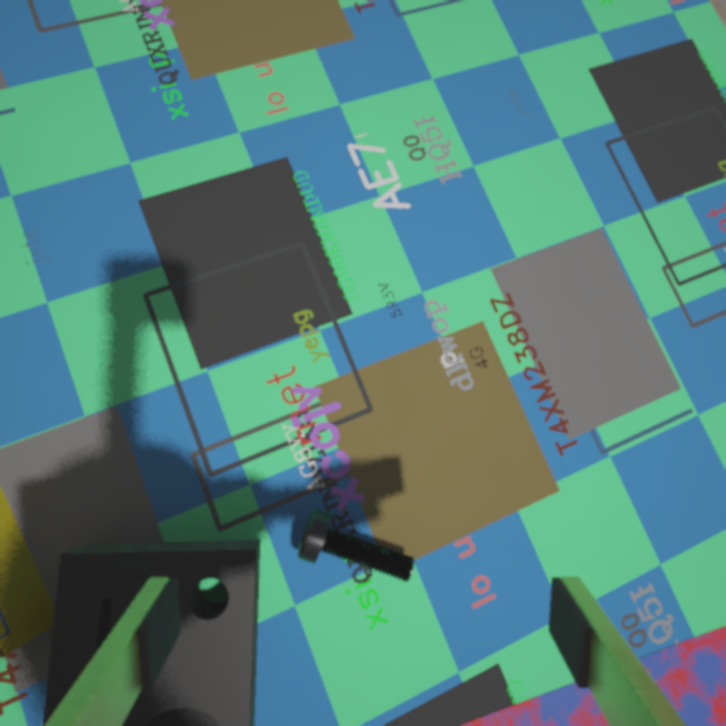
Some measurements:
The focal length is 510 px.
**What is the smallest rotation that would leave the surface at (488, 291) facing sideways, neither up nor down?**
90°

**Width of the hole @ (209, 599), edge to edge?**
16 mm

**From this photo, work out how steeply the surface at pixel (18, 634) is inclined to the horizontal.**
53°

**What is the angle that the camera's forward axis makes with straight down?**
13°

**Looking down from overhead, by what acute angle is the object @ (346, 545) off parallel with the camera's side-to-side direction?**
19°

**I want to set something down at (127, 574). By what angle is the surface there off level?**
0°

